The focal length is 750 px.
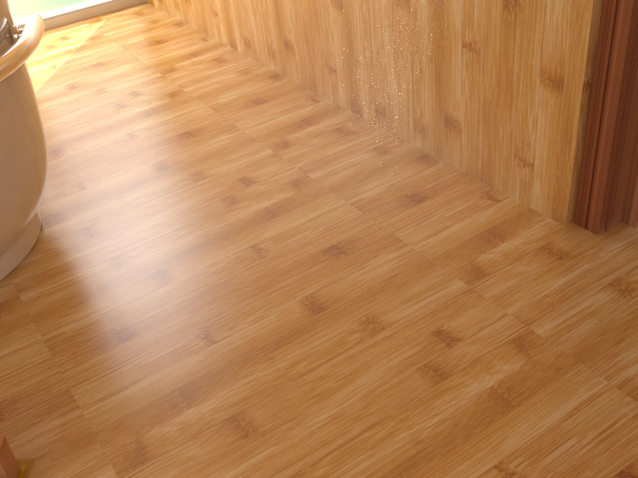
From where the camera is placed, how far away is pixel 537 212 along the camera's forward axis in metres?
1.88

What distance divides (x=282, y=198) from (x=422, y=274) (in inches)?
19.8

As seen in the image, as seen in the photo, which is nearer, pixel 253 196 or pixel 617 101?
pixel 617 101

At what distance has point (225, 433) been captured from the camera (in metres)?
1.38

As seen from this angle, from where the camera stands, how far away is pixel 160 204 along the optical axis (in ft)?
6.76

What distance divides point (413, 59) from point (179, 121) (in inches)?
33.6

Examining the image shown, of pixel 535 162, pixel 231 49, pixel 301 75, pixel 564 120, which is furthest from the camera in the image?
pixel 231 49

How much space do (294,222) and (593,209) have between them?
2.38 feet

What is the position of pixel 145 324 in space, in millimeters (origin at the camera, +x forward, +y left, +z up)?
(1649, 384, -190)

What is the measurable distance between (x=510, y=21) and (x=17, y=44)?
3.55 ft

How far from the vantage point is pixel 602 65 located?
5.17 feet

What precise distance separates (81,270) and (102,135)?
75cm

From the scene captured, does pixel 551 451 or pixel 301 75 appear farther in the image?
pixel 301 75

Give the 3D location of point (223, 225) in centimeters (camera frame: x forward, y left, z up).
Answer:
(195, 25, 4)

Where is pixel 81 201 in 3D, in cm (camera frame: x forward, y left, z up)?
(211, 68, 11)

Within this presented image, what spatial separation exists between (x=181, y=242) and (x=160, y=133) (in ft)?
2.13

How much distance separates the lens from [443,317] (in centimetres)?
159

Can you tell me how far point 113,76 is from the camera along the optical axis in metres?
2.88

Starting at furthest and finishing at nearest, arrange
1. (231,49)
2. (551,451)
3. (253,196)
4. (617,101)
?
(231,49) > (253,196) > (617,101) > (551,451)

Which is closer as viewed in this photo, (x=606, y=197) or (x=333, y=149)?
(x=606, y=197)

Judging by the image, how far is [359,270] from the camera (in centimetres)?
175

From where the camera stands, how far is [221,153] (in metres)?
2.28

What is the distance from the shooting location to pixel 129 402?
1462mm
